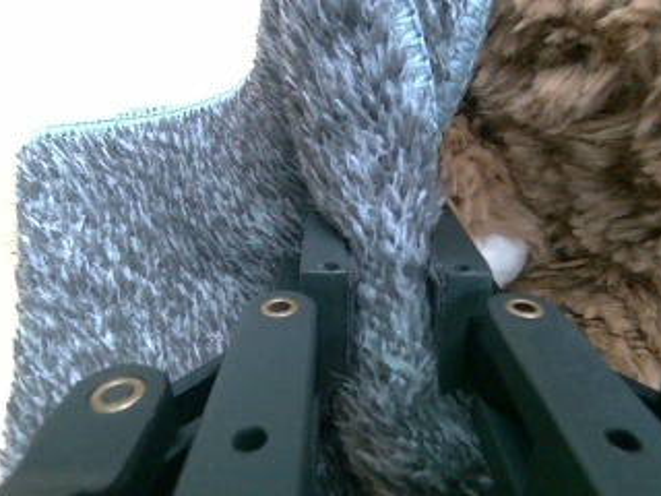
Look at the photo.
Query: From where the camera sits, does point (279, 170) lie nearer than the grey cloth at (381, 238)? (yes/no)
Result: no
